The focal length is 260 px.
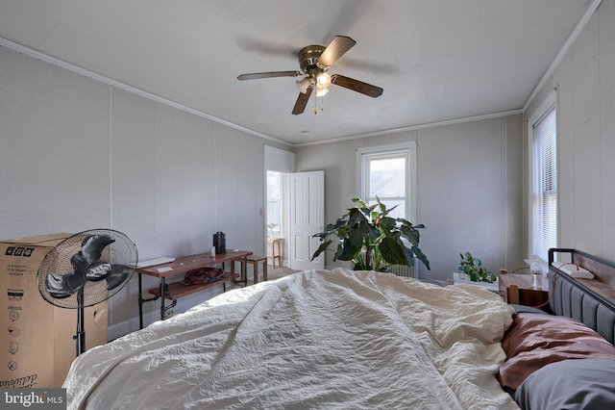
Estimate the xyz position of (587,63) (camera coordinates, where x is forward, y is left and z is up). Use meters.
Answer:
(1.70, -1.86, 0.94)

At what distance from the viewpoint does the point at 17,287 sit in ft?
5.36

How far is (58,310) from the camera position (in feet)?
5.55

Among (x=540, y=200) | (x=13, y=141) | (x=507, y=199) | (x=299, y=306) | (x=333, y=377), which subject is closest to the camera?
(x=333, y=377)

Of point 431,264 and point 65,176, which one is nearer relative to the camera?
point 65,176

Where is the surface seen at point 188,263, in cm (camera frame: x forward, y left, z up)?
(281, 131, -64)

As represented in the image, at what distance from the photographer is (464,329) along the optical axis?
46.2 inches

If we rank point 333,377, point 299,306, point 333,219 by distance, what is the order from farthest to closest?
point 333,219, point 299,306, point 333,377

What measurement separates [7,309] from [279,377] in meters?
1.98

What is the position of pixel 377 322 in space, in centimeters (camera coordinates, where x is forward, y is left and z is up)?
(122, -33, -56)

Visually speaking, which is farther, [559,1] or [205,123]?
[205,123]

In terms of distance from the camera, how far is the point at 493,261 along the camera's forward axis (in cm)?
351

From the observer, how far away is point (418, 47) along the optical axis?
2.03 metres

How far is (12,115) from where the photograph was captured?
198cm

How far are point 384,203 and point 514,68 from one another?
2446 millimetres

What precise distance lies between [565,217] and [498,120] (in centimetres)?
197

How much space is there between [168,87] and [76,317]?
2.22 meters

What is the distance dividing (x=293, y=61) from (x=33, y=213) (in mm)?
2476

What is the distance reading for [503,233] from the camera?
346cm

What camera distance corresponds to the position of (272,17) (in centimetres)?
170

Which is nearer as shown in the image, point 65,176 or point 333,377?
point 333,377

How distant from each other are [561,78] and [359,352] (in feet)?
8.91

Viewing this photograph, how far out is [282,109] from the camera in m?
3.30
